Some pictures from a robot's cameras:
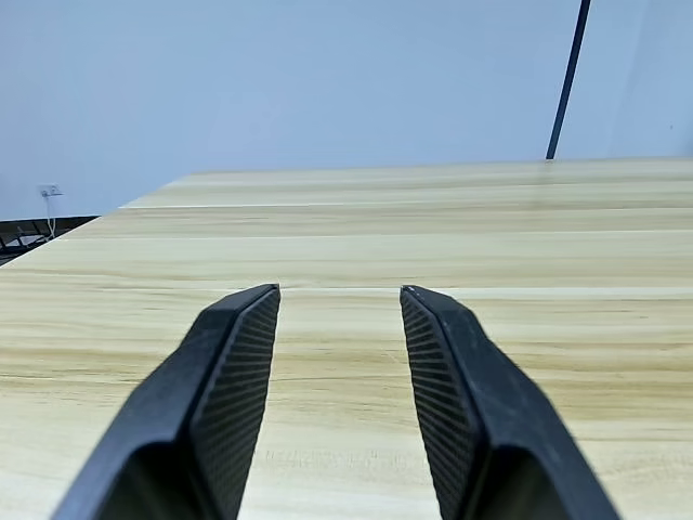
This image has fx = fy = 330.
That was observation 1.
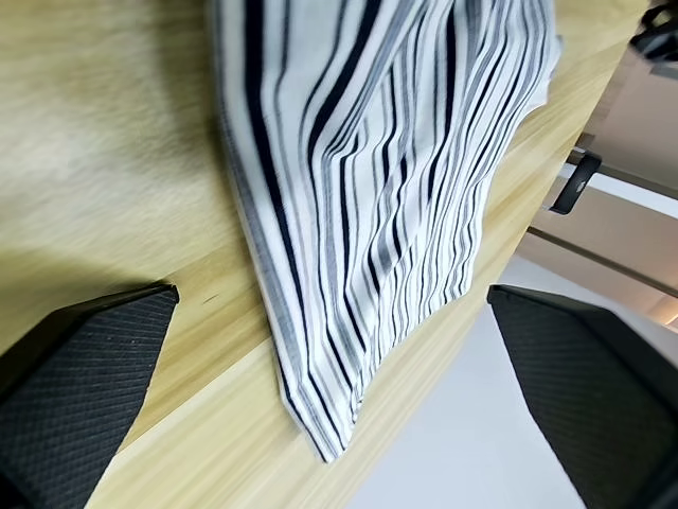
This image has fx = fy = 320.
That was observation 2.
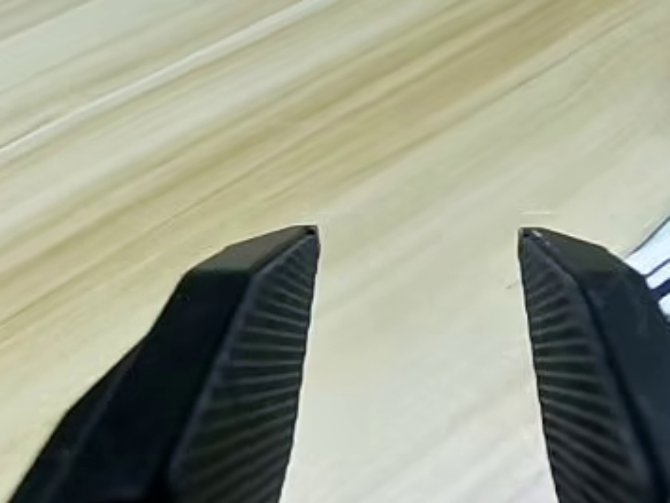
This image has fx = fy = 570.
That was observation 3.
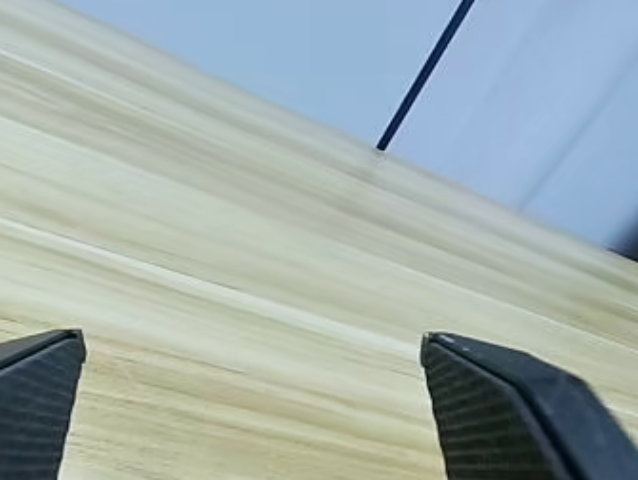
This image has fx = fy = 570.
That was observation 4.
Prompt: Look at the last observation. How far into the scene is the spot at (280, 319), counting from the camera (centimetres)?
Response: 33.2 centimetres

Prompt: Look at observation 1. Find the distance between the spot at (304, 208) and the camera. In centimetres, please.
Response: 53.4 centimetres

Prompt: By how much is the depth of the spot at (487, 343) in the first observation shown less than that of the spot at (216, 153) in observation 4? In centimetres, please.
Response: 46.3 centimetres

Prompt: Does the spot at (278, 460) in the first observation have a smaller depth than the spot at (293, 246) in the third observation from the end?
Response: nope

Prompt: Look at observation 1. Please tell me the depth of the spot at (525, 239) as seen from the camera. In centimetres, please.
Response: 38.9 centimetres

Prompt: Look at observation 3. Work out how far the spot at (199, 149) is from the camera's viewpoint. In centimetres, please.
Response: 25.6 centimetres

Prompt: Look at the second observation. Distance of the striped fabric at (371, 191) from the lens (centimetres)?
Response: 13.7 centimetres

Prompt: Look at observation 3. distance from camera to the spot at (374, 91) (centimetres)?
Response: 24.6 centimetres

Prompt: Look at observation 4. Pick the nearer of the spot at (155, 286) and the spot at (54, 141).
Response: the spot at (155, 286)

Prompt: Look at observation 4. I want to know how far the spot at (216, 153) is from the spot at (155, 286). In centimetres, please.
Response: 25.3 centimetres

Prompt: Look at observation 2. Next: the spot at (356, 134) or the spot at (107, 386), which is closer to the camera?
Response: the spot at (107, 386)

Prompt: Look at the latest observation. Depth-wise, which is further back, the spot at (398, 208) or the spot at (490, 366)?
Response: the spot at (398, 208)

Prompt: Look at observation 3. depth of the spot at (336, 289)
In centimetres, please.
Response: 18.3 centimetres

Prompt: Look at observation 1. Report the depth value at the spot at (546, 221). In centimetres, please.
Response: 43.4 centimetres

